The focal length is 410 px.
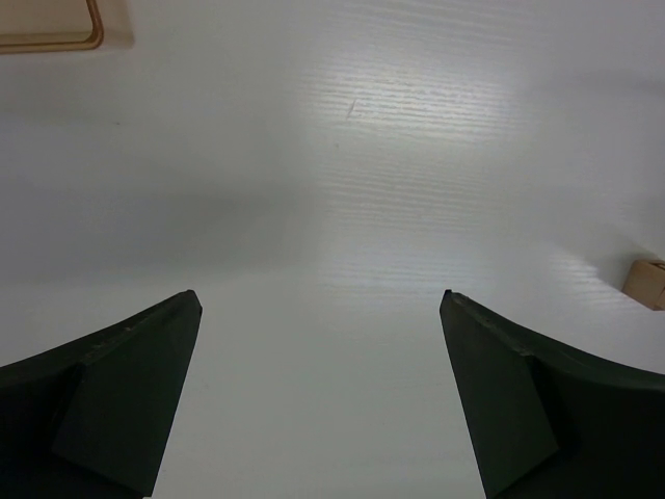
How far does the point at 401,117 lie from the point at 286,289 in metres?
0.130

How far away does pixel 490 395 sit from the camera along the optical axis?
0.104 metres

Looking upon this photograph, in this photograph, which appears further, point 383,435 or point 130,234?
point 383,435

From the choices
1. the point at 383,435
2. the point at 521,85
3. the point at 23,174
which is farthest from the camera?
the point at 383,435

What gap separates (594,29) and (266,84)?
0.651ft

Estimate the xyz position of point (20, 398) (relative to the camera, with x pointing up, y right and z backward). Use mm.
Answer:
(-24, -52, -66)

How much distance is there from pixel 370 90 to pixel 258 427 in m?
0.254

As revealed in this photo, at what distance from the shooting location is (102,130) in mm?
212

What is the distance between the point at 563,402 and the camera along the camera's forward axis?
0.071 m

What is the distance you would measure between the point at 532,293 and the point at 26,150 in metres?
0.339

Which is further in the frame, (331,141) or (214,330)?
(214,330)

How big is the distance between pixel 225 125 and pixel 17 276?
14.9 centimetres

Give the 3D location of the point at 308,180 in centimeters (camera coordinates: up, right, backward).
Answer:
(4.2, -1.7, -24.4)

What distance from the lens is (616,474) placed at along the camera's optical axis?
0.204 feet

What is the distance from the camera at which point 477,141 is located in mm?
255

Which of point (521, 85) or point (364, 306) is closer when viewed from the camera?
point (521, 85)

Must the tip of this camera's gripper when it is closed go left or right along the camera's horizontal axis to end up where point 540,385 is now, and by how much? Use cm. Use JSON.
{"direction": "right", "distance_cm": 4.7}

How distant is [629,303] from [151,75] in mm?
389

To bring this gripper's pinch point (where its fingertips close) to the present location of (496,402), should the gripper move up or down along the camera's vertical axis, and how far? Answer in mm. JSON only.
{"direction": "down", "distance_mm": 20}

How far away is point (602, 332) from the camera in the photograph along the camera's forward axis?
0.345 m

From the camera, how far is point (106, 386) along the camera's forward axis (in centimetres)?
9.1

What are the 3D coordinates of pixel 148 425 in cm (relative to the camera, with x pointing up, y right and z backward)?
(-4.8, -5.2, -11.0)

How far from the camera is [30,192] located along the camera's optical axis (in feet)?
0.712

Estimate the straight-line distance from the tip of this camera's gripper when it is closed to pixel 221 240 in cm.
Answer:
12.0

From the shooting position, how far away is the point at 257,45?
0.211 m

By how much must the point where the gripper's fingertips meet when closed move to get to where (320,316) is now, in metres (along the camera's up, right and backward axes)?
(-0.028, -0.004, -0.134)

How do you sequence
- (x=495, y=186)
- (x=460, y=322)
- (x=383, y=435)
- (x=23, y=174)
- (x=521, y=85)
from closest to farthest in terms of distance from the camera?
(x=460, y=322)
(x=23, y=174)
(x=521, y=85)
(x=495, y=186)
(x=383, y=435)
